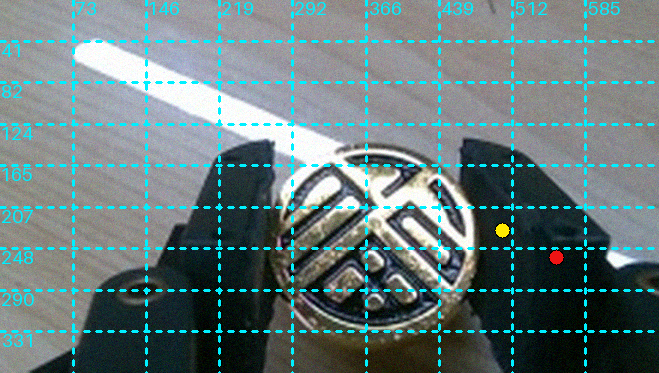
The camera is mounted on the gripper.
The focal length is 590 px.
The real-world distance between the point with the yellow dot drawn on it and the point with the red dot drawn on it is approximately 0.4 inches.
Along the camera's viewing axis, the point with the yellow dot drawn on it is 3.1 inches out.
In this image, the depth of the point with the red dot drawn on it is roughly 2.7 inches.
